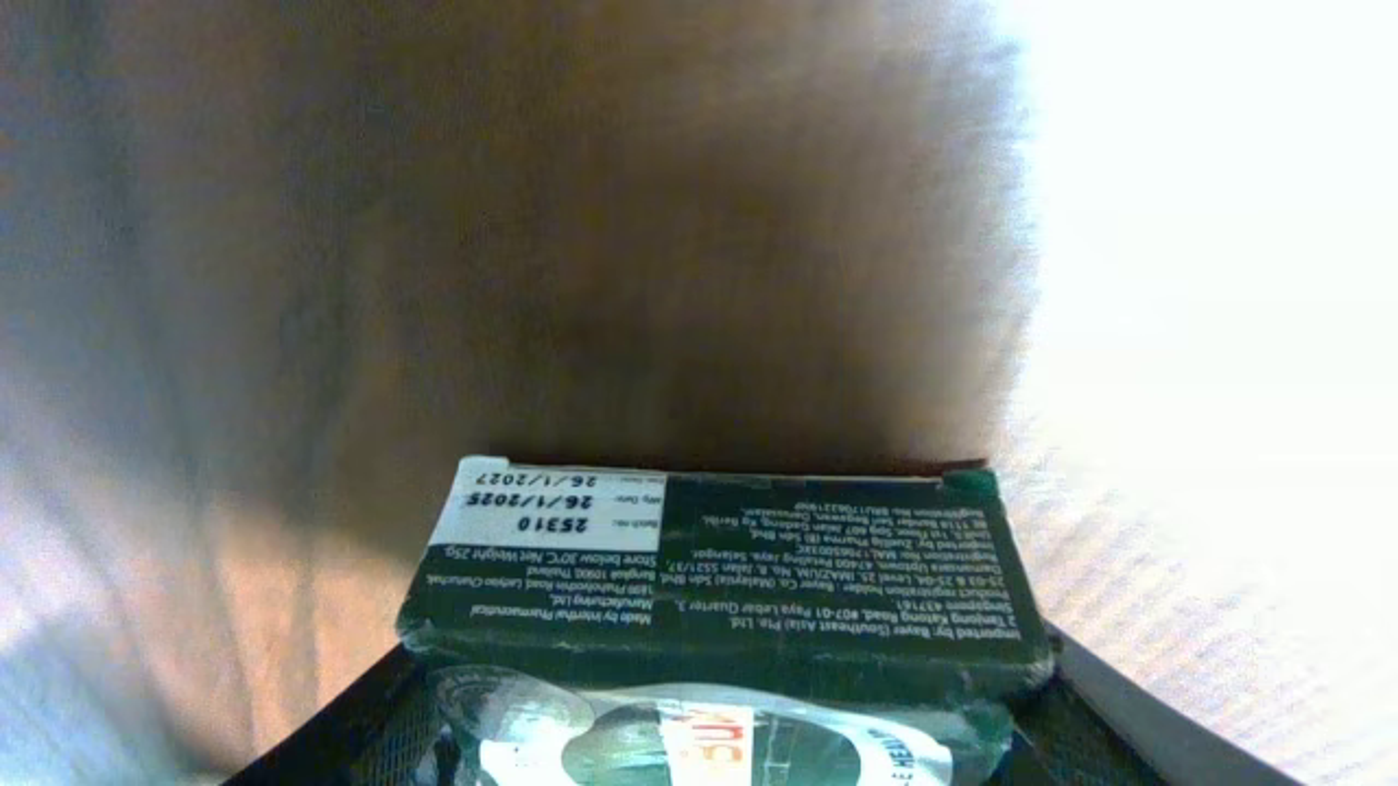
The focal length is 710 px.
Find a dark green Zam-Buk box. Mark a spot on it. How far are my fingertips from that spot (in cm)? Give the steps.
Where the fingertips would meet: at (691, 650), depth ≈ 9.5 cm
Dark green Zam-Buk box: at (809, 588), depth ≈ 7.0 cm
Forward = object depth − fingertip depth = 7.0 − 9.5 = -2.5 cm
Right of the fingertips ≈ 1.2 cm
Down from the fingertips ≈ -1.5 cm
Total distance = √(forward² + right² + down²) = √((-2.5)² + 1.2² + (-1.5)²) = 3.2 cm
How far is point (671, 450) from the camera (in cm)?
8.3
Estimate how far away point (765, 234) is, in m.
0.06
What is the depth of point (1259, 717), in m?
0.11
